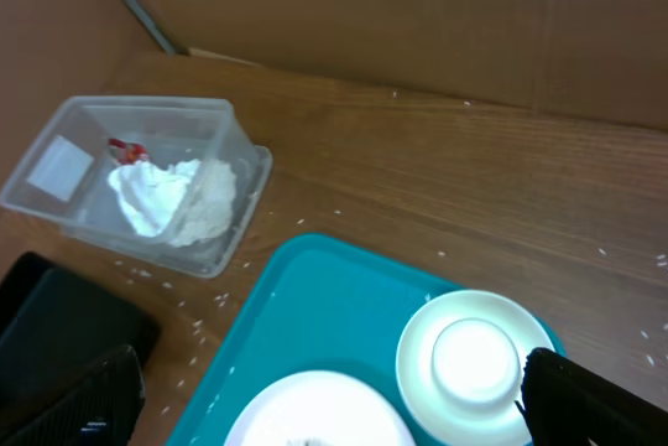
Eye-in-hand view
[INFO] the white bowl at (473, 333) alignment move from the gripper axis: 10 centimetres to the right, 12 centimetres down.
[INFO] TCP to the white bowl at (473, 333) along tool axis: 15 centimetres.
